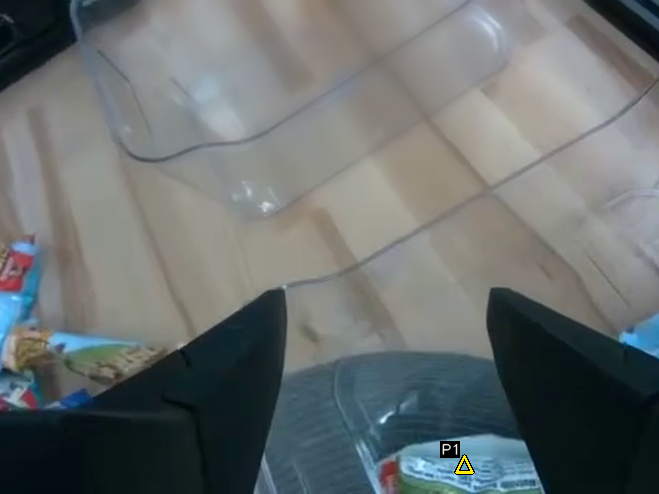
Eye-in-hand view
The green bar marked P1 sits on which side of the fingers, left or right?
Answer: Right
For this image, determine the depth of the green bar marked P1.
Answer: 21.9 centimetres
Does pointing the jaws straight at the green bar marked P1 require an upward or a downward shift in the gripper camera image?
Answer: Down
